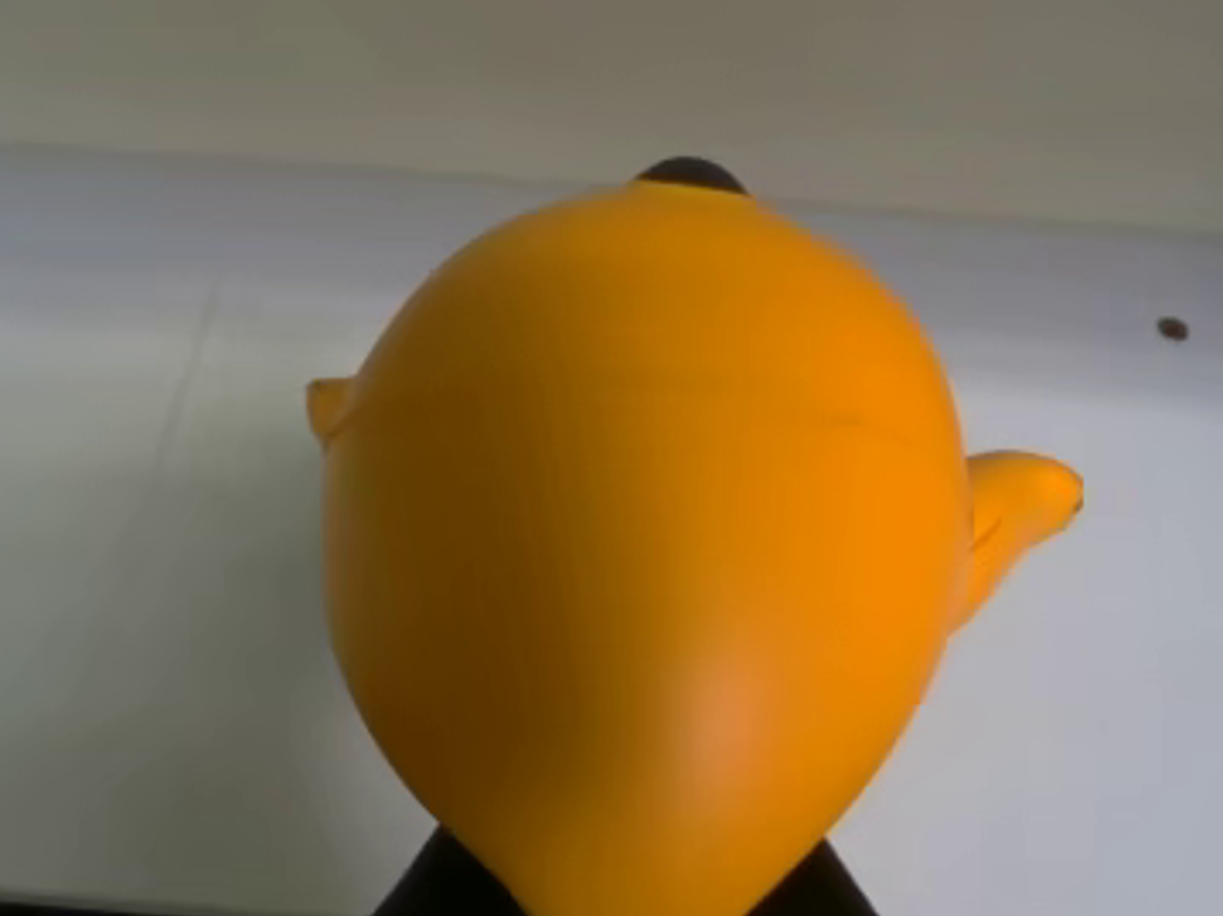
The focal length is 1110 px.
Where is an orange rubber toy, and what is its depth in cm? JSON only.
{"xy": [672, 529], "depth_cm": 6.8}
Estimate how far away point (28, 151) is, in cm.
31.7
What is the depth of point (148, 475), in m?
0.256
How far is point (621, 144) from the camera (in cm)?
30.3
